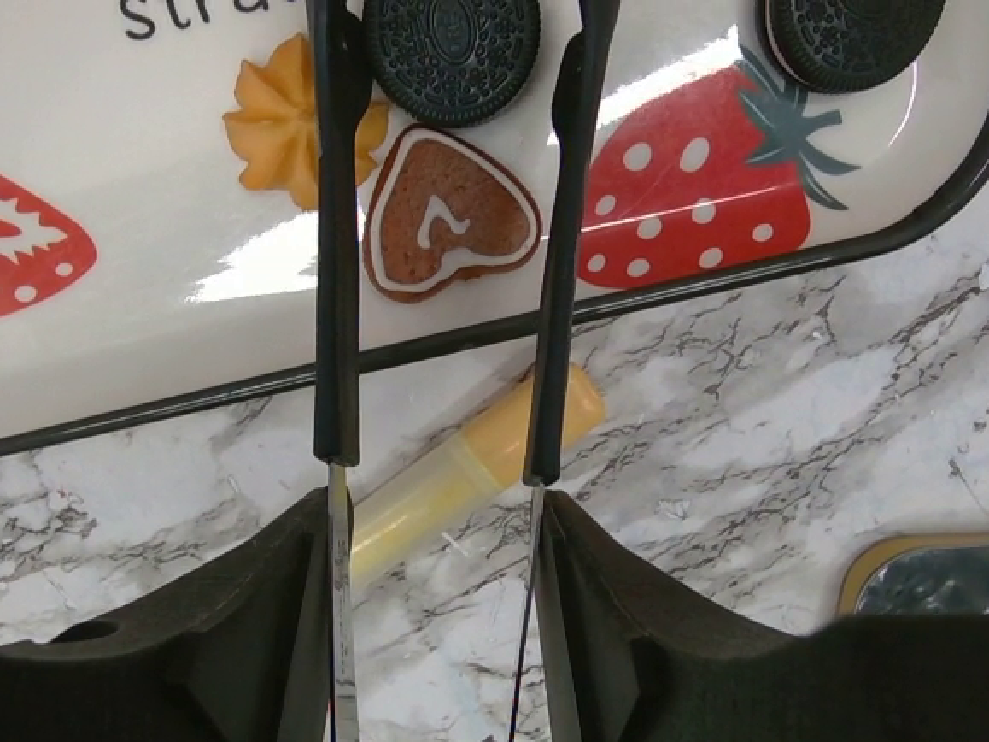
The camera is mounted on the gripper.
Question: Is the black round cookie near <842, 47> to your left, gripper-wise?
Answer: no

Question: how far left-right is the brown heart cookie near <451, 217> relative to the hand
Answer: 0.2cm to the right

Question: Do you need to move left to be aligned with the orange flower cookie near <272, 129>?
Answer: yes

Question: How far does the arm still need to advance before the fingertips are even with the black round cookie near <842, 47>?
Answer: 10.4cm

Question: Report the depth value at the orange flower cookie near <272, 129>.
Answer: 17.4cm

